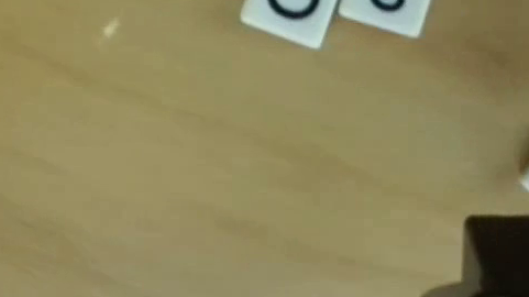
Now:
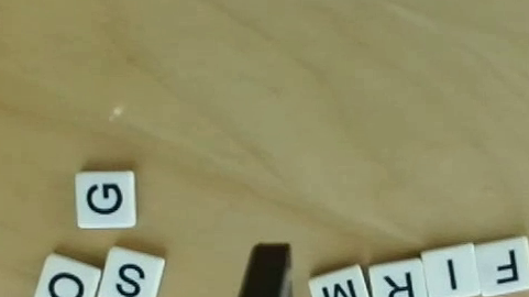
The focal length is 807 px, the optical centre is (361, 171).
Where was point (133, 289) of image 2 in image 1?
[394, 0]
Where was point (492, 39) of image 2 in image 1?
out of view
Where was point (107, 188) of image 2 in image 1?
out of view
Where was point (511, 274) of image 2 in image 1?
out of view
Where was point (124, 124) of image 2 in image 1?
out of view
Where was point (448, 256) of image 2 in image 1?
out of view
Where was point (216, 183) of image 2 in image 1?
out of view
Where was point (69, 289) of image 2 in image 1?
out of view
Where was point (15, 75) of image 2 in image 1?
out of view
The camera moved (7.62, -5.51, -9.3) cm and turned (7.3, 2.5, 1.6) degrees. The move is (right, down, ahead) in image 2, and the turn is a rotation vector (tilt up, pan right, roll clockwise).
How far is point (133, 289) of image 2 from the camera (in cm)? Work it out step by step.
In image 1: (394, 0)
Lens distortion: small
Corrected for the turn = (394, 0) rotated by (-7.3, -2.5, -1.6) degrees = (355, 105)
Disparity in x = 355 - 133 = 222 px
Pixels from centre = 355 - 361 = -6 px
Depth = (focal length · move right - pixels from centre · move ahead) / disparity = (807 · 7.62 - (-6) · (-9.3)) / 222 = (6149.34 - 55.8) / 222 = 6093.54 / 222 = 27.4 cm
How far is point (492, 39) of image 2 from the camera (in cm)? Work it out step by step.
In image 1: out of view, so can't triangulate
Estimated depth ≈ 27.4 cm
